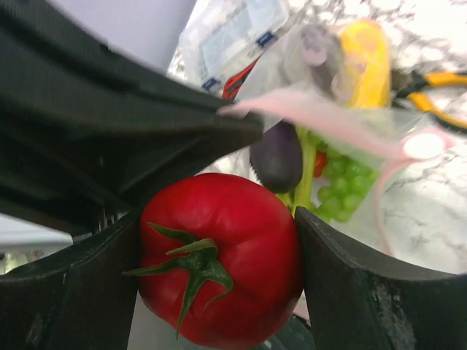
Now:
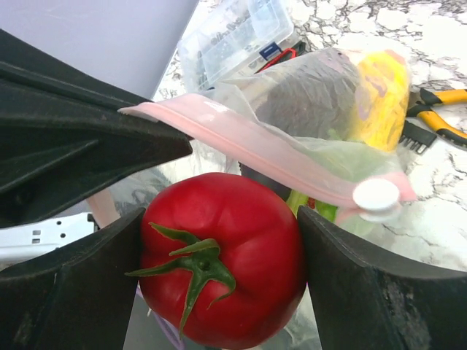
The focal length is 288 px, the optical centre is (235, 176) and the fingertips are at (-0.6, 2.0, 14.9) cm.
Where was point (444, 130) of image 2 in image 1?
[432, 111]
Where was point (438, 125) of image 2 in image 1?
[427, 106]
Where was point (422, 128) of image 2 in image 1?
[412, 109]
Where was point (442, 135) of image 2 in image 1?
[430, 117]
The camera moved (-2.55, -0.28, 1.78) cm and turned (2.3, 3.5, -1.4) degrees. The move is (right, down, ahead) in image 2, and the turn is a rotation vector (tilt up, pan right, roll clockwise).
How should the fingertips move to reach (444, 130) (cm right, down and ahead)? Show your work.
In image 1: (432, 111)
Lens distortion: small
With the camera's turn undone = (432, 111) rotated by (-2.3, -3.5, 1.4) degrees = (407, 130)
Disparity in x = 407 - 444 = -37 px
Pixels from centre = 407 - 235 = 172 px
Depth = (focal length * move right - pixels from centre * move ahead) / disparity = (288 * (-2.55) - 172 * 1.78) / (-37) = (-734.4 - 306.16) / (-37) = -1040.56 / (-37) = 28.1 cm
Right of the camera: about 20.7 cm
Down from the camera: about -4.6 cm
From the fingertips = (right, down, depth) - fingertips = (20.7, -4.6, 28.1) - (-0.6, 2.0, 14.9) = (21.3, -6.6, 13.2) cm
Between the fingers? no
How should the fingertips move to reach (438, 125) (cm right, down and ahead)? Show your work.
In image 1: (427, 106)
Lens distortion: small
With the camera's turn undone = (427, 106) rotated by (-2.3, -3.5, 1.4) degrees = (403, 125)
Disparity in x = 403 - 438 = -35 px
Pixels from centre = 403 - 235 = 168 px
Depth = (focal length * move right - pixels from centre * move ahead) / disparity = (288 * (-2.55) - 168 * 1.78) / (-35) = (-734.4 - 299.04) / (-35) = -1033.44 / (-35) = 29.5 cm
Right of the camera: about 21.2 cm
Down from the camera: about -5.4 cm
From the fingertips = (right, down, depth) - fingertips = (21.2, -5.4, 29.5) - (-0.6, 2.0, 14.9) = (21.8, -7.4, 14.6) cm
Between the fingers? no
